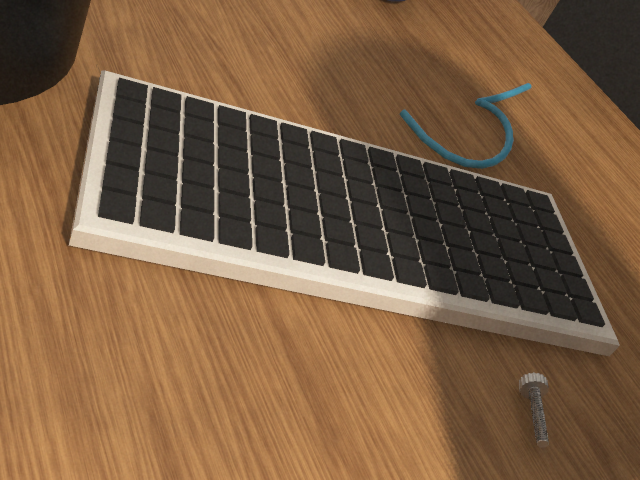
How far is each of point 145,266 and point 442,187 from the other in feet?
0.653

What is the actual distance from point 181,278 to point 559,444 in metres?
0.201

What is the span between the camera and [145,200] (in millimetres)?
389

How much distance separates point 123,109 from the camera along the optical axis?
0.433 meters

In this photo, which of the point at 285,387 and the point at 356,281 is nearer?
the point at 285,387

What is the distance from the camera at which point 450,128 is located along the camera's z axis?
1.947 ft

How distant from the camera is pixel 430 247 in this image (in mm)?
451

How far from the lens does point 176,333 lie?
1.186ft

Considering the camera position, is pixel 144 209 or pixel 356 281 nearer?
pixel 144 209

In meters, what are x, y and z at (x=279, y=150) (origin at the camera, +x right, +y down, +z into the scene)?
(-0.023, -0.050, 0.461)

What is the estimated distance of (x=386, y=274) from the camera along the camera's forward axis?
1.376 feet

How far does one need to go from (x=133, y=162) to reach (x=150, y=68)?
0.381 ft

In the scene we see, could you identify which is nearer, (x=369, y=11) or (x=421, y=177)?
(x=421, y=177)

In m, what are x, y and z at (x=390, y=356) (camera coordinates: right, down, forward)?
(0.034, 0.057, 0.403)

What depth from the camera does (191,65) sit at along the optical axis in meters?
0.520

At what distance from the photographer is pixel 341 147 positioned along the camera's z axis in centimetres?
49.0

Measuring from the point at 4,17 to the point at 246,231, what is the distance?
5.93 inches
